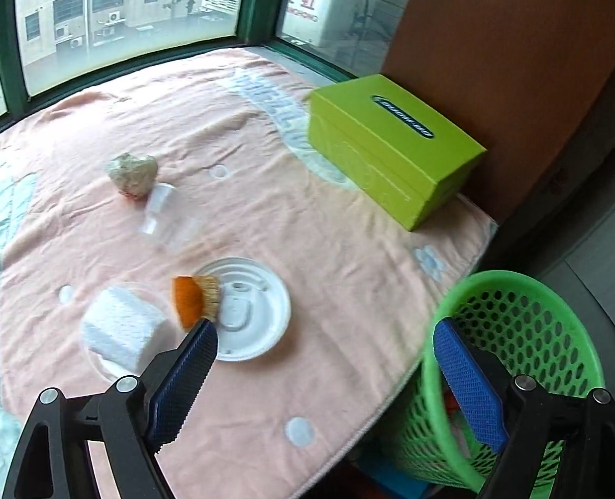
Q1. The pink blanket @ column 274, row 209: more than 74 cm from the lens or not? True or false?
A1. False

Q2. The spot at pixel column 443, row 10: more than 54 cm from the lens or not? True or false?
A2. False

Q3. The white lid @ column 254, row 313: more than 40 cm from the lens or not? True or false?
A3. False

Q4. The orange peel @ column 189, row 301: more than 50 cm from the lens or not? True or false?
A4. False

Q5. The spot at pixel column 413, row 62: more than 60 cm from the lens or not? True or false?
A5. False

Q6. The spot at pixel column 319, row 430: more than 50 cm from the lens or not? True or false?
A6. False

